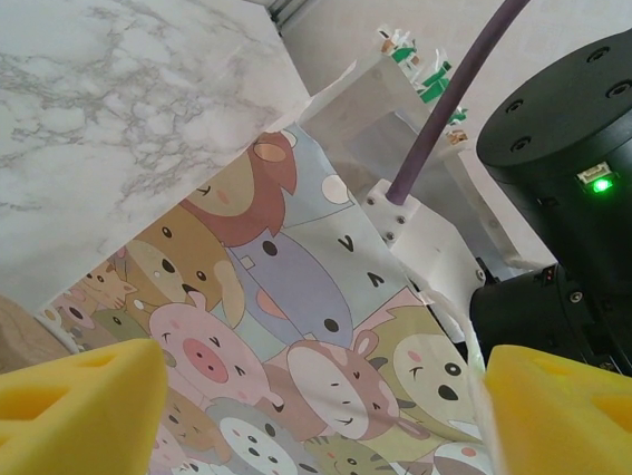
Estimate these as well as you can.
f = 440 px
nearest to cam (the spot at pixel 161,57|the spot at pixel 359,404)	The spot at pixel 359,404.
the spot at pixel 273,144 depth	13 centimeters.
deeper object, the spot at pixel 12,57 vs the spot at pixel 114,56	The spot at pixel 114,56.
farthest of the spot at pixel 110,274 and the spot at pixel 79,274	The spot at pixel 79,274.
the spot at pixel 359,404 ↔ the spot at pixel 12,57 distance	39 centimeters.
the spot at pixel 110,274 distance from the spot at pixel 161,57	36 centimeters.
